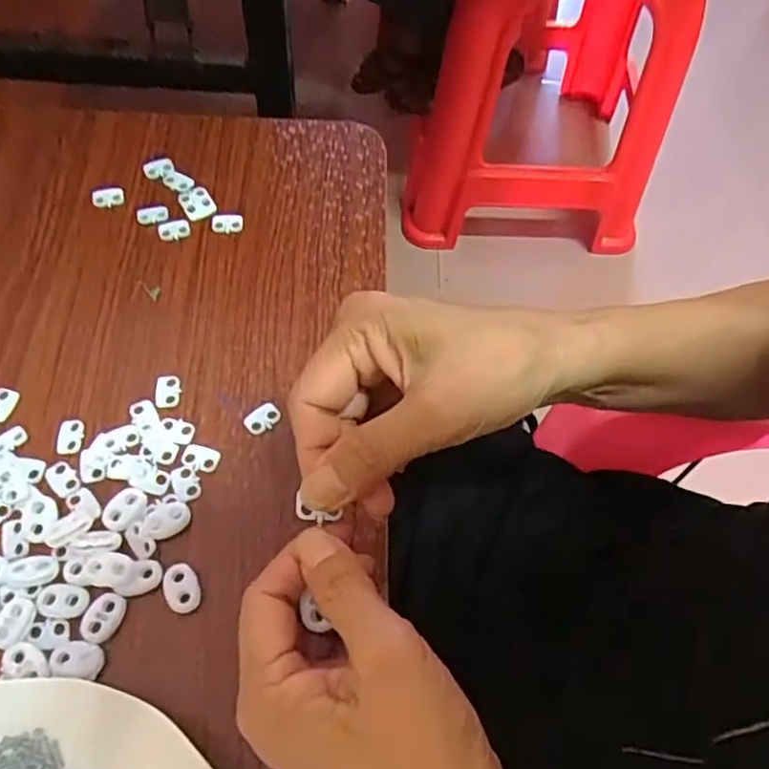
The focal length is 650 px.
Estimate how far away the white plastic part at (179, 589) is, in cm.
30.4
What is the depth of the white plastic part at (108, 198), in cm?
41.1
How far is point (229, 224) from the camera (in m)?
0.403
